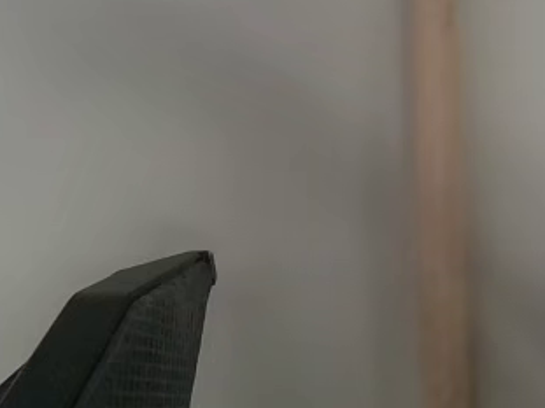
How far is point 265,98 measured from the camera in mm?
117

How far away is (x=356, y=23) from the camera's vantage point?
117 mm

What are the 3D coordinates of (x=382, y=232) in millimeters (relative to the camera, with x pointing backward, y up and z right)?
(-106, -4, 17)

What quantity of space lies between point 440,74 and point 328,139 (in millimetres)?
21

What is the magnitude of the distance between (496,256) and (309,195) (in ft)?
0.100

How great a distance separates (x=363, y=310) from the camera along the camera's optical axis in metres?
0.102

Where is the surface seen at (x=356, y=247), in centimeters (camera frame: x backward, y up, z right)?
(-10.6, -0.7, 1.3)

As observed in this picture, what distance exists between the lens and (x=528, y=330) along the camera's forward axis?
0.097m

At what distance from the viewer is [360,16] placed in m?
0.117

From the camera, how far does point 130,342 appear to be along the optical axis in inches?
2.97

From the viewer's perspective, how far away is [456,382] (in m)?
0.096

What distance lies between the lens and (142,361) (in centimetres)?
7.8

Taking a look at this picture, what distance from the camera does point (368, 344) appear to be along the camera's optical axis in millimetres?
101

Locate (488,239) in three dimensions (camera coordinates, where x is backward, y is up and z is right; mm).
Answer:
(-102, -5, 33)

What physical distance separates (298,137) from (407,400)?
4.5cm

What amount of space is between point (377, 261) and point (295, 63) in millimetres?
37

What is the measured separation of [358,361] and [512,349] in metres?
0.023
